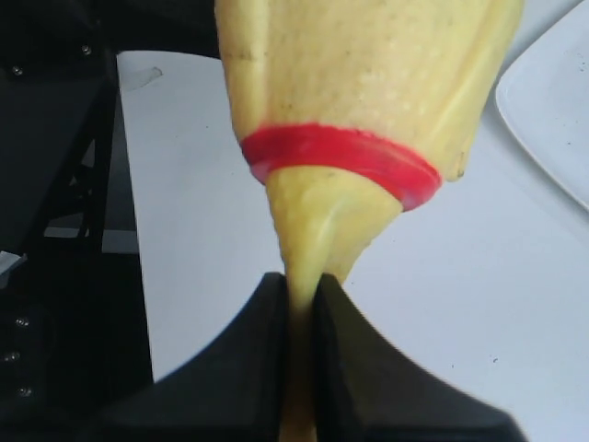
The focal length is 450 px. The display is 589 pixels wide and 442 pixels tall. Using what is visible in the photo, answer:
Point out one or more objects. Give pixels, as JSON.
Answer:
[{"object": "red band", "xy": [340, 152]}]

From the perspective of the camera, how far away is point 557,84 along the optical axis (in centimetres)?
38.4

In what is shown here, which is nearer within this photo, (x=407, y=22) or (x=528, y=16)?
(x=407, y=22)

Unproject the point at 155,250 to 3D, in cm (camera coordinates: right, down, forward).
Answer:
(-11.8, 4.1, 38.7)

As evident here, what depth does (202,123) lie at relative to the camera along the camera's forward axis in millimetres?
418

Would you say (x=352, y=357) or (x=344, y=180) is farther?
(x=344, y=180)

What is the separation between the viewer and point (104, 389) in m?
0.378

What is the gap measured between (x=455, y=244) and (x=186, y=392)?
1.073ft

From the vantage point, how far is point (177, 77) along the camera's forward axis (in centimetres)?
43.7

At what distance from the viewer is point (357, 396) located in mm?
61

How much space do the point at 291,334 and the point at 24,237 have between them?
482mm

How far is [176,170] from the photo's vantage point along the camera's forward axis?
0.407 metres

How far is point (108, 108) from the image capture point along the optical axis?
1.487 ft

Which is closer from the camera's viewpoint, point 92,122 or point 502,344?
point 502,344

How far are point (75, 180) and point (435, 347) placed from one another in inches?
15.78

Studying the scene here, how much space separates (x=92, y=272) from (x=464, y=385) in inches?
14.15

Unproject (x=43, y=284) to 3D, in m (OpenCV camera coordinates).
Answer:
(-0.222, 0.073, 0.406)

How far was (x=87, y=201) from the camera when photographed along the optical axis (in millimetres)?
539
